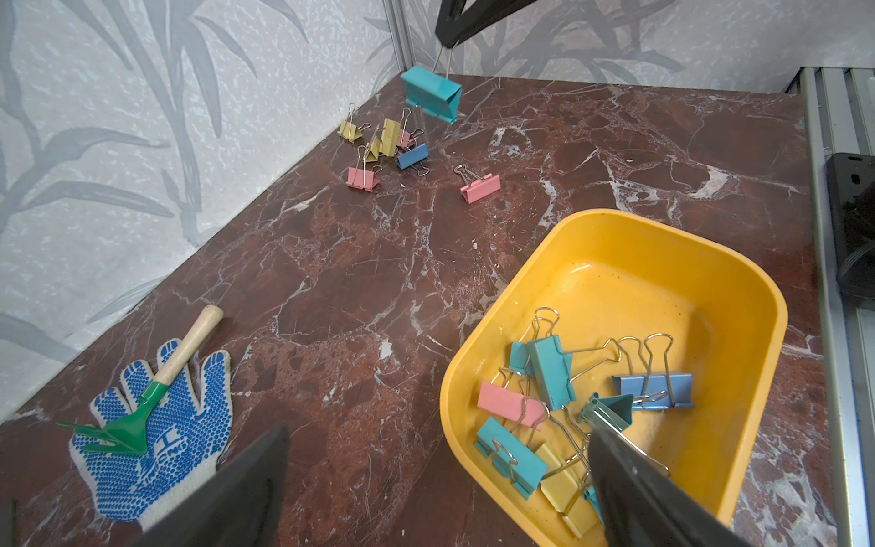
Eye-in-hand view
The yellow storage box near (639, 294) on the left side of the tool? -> no
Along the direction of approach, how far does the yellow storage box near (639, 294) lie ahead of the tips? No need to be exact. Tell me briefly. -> About 0.20 m, forward only.
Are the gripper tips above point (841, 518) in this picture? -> Yes.
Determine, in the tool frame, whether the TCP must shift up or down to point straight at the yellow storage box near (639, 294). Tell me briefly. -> It's down.
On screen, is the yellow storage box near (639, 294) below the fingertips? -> No.
